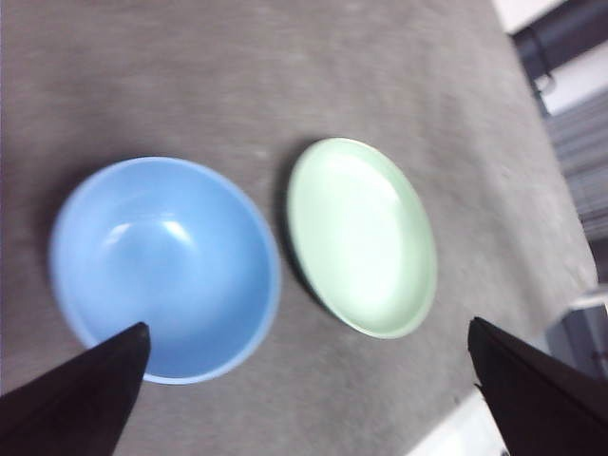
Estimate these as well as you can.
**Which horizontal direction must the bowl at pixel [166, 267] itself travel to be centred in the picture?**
Right

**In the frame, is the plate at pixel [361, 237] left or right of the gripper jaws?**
Right

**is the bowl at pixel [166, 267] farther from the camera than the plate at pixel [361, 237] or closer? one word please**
Closer

